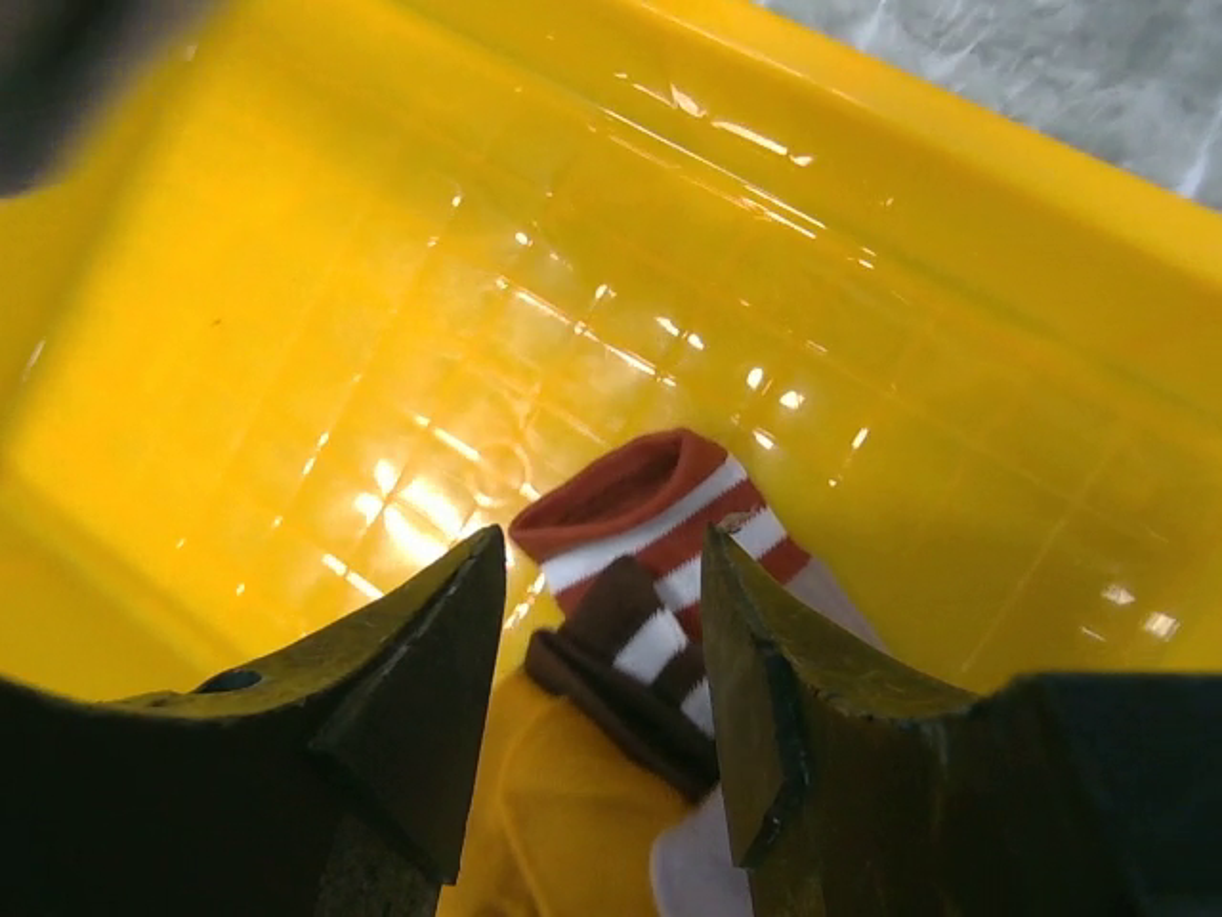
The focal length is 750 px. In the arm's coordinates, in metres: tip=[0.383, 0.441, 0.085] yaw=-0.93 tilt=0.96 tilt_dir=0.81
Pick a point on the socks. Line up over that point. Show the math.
Socks: at (650, 501)
Spot straight below the gripper: (652, 537)
Gap right in the picture ≈ -0.001 m
Gap up in the picture ≈ 0.009 m
Picture right, in the arm's axes = (cos(yaw), sin(yaw)) = (cos(-0.93), sin(-0.93)) = (0.598, -0.802)
Picture up, in the arm's axes = (-sin(yaw), cos(yaw)) = (0.802, 0.598)
Move = gap right · picture right + gap up · picture up = -0.001 · (0.598, -0.802) + 0.009 · (0.802, 0.598) = (0.007, 0.006) m
Target = tip + move = (0.383, 0.441) + (0.007, 0.006) = (0.390, 0.447) m
Distance to move = √(0.007² + 0.006²) = 0.009 m
Lined up to begin with (within 0.02 m)? 0.009 < 0.02, so yes
